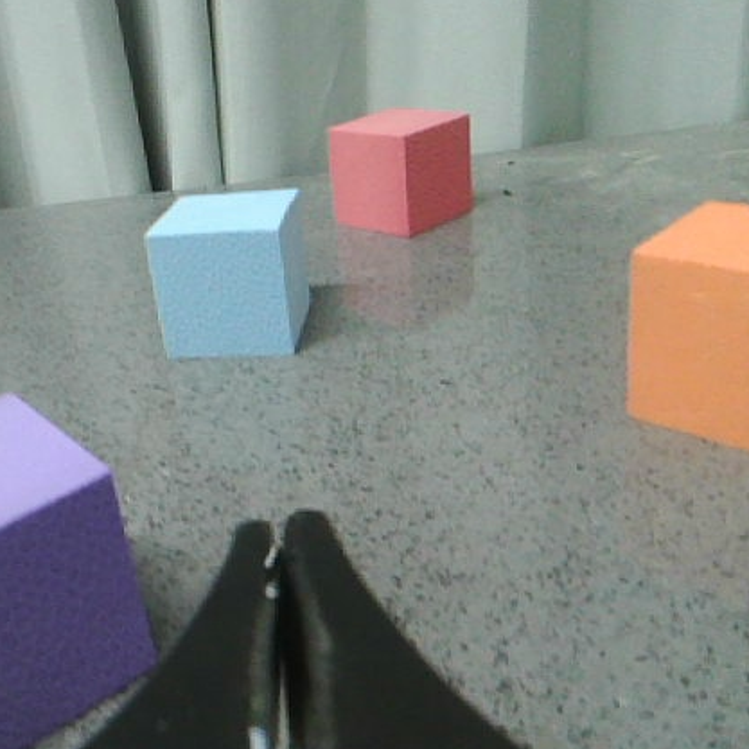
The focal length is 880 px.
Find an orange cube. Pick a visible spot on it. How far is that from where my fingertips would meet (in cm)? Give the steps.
Where the fingertips would meet: at (297, 585), depth ≈ 11.7 cm
Orange cube: at (748, 326), depth ≈ 27.1 cm
Forward = object depth − fingertip depth = 27.1 − 11.7 = 15.4 cm
Right of the fingertips ≈ 14.1 cm
Down from the fingertips ≈ -3.7 cm
Total distance = √(forward² + right² + down²) = √(15.4² + 14.1² + (-3.7)²) = 21.2 cm
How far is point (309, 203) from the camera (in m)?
0.605
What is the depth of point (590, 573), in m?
0.245
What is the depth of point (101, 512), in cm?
21.0
